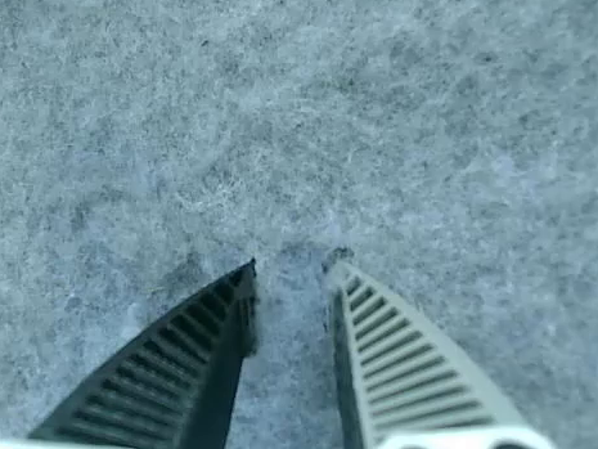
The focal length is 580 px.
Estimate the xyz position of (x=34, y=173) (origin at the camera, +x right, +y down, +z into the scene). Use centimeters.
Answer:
(-7.4, -1.4, 15.9)

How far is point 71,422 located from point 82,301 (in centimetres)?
7.8

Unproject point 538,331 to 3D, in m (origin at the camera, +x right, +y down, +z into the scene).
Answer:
(0.046, 0.020, 0.114)

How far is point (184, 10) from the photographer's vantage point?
13.9cm

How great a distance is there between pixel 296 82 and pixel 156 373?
7.0 cm

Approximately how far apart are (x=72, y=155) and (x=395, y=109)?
0.287 ft

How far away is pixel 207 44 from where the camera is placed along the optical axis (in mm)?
137

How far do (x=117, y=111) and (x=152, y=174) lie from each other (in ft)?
0.065

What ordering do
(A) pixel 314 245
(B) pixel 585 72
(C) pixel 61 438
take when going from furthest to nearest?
(A) pixel 314 245 > (B) pixel 585 72 > (C) pixel 61 438

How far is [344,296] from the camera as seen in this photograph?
115mm

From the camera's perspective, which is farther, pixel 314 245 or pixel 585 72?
pixel 314 245

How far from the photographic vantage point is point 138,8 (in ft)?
0.473

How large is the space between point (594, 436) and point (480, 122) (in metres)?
0.062

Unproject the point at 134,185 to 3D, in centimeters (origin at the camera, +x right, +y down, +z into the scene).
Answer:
(-4.2, -1.0, 14.7)

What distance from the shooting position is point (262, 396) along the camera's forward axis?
5.39 inches

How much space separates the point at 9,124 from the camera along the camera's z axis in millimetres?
162

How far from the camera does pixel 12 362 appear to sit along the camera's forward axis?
0.544ft

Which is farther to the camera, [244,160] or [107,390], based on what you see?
[244,160]

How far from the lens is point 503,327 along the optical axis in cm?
11.6

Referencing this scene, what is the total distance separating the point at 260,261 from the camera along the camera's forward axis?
135mm

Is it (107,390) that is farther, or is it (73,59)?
(73,59)

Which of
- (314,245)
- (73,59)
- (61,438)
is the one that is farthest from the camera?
(73,59)

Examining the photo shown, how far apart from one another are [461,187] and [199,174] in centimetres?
6.1
